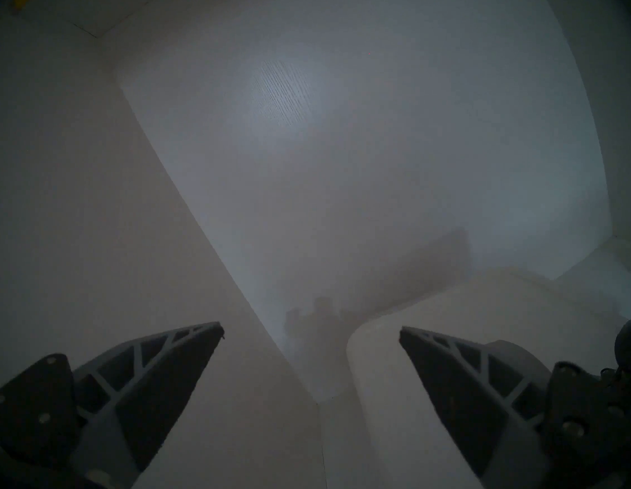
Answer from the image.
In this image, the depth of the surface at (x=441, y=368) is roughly 84 mm.
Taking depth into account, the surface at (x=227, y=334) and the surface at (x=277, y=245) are 199 mm apart.
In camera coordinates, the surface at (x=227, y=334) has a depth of 422 mm.
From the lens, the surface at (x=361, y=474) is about 444 mm away.
